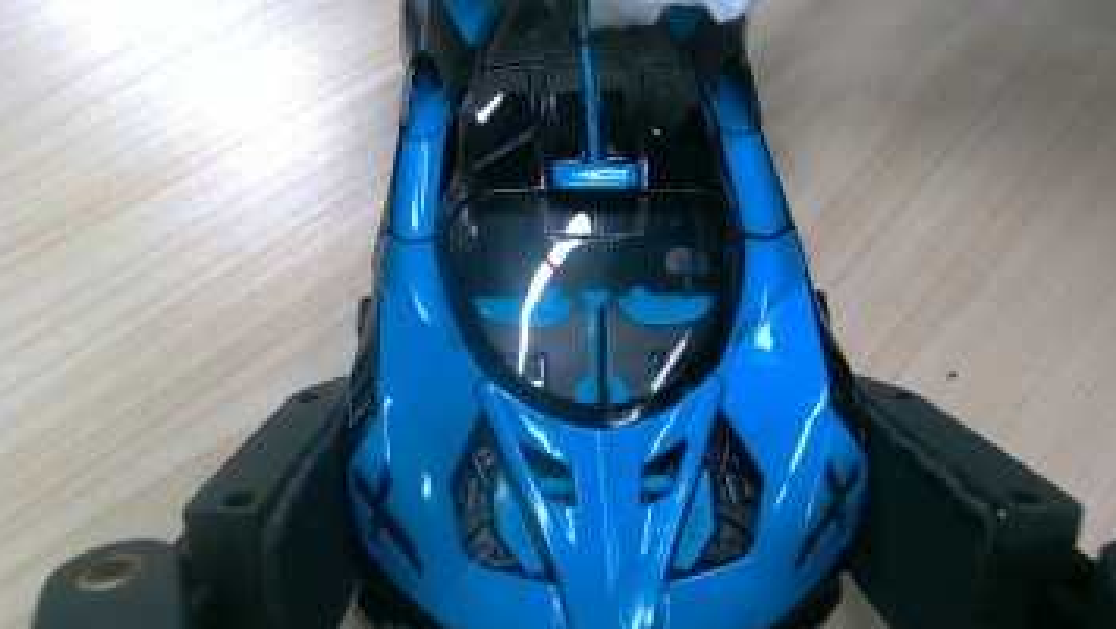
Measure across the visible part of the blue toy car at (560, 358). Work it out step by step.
Real size ≈ 5.9 cm
Edge pixels: (359, 358), (840, 358)
Apparent size = 840 - 359 = 481 px
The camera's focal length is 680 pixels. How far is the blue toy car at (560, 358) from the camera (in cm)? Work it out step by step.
Depth = focal length * real size / apparent size = 680 * 5.9 / 481 = 8.3 cm
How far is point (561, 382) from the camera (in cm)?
8.2
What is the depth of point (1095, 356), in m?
0.121
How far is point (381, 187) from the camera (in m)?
0.142
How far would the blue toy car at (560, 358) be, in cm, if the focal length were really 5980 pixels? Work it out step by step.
Depth = focal length * real size / apparent size = 5980 * 5.9 / 481 = 73.4 cm
